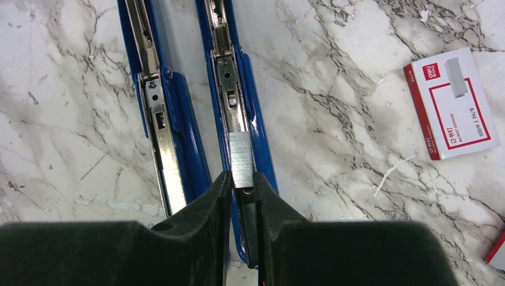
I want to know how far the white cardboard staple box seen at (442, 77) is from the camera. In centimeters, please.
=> 17.0 centimeters
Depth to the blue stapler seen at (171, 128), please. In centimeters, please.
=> 16.3 centimeters
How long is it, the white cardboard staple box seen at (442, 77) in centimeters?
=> 6.7 centimeters
